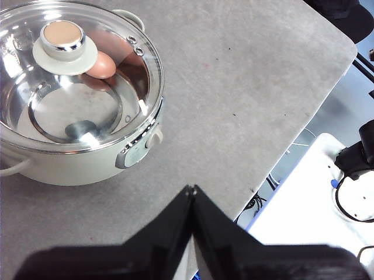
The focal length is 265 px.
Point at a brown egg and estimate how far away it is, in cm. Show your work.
Position in the image: (102, 65)
Opposite edges: (96, 78), (110, 56)
Size in pixels = √((110 − 96)² + (78 − 56)²) = 26 px
Real size ≈ 4.1 cm
Depth = focal length × real size / size in pixels = 265 × 4.1 / 26 = 41.8 cm
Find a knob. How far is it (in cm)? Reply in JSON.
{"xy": [65, 44], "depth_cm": 28.9}
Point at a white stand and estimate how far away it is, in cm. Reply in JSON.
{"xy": [315, 204], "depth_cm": 51.5}
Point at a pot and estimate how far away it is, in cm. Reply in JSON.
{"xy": [82, 166], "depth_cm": 32.6}
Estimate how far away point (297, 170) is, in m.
0.541
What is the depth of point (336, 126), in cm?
165.5
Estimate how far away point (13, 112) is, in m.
0.375
